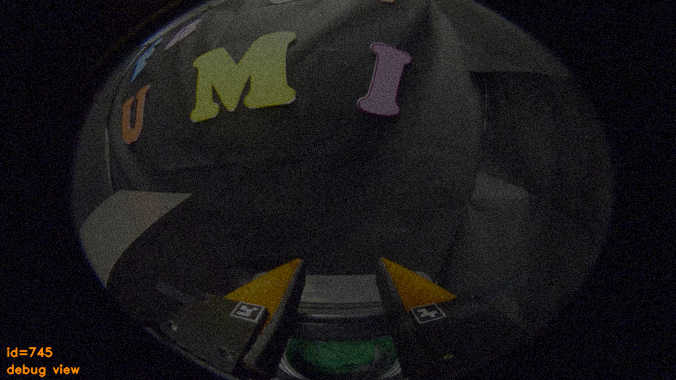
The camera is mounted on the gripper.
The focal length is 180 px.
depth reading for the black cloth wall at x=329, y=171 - 23.8 inches
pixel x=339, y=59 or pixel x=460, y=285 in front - pixel x=339, y=59
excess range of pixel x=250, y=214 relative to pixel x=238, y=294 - 22.7 inches
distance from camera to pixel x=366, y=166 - 23.8 inches
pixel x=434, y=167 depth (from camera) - 21.4 inches
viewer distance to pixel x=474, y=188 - 19.2 inches
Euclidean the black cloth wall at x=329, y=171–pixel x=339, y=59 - 16.7 inches
